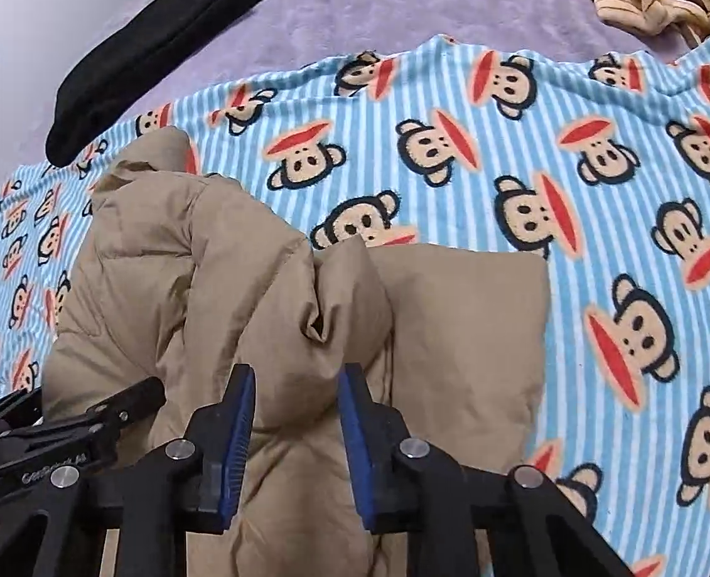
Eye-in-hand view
Of point column 7, row 72 and point column 61, row 179, the more distant from the viewpoint is point column 7, row 72.
In this image, the depth of point column 611, row 191 is roughly 26.2 centimetres.
Point column 193, row 382 lies at roughly 16.6 centimetres from the camera.
Judging by eye, point column 285, row 186 is 33.6 centimetres from the camera.
The distance from point column 61, row 179 to point column 611, row 191 is 71.9 centimetres.
Point column 42, row 15 sits 94.0 centimetres from the camera.
